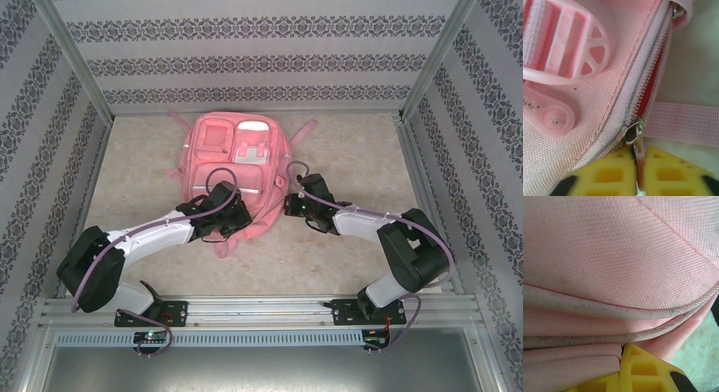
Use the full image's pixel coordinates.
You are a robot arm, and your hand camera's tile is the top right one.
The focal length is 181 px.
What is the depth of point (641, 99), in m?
0.085
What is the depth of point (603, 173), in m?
0.071
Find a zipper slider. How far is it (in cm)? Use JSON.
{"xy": [630, 133], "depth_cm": 8.8}
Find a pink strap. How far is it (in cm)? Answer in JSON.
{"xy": [713, 125], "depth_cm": 11.5}
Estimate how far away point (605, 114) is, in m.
0.080
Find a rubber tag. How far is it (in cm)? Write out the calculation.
Position in the image: (539, 109)
Edges: (525, 118), (543, 94)
Span in the image = √((543 - 525)² + (118 - 94)²) = 30 px
Actual span ≈ 1.2 cm
Distance from the camera = focal length × actual span / span in the image = 181 × 1.2 / 30 = 7.2 cm
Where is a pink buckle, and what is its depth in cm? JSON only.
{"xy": [552, 36], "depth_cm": 6.8}
